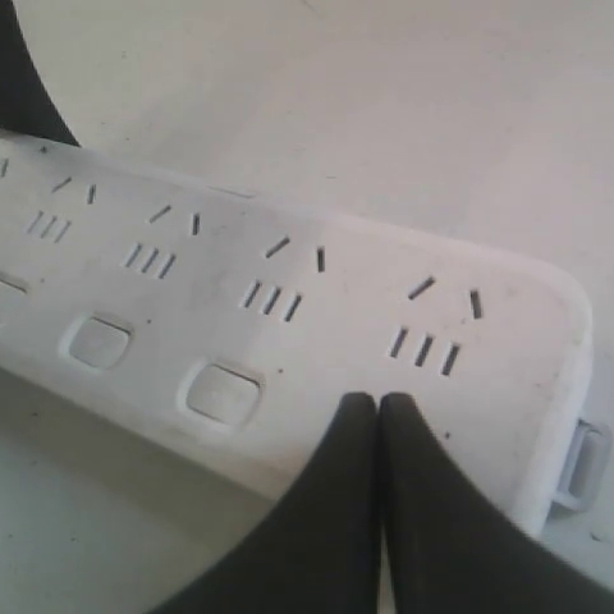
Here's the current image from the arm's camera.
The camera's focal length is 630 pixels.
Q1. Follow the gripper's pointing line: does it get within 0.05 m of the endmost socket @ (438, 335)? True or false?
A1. True.

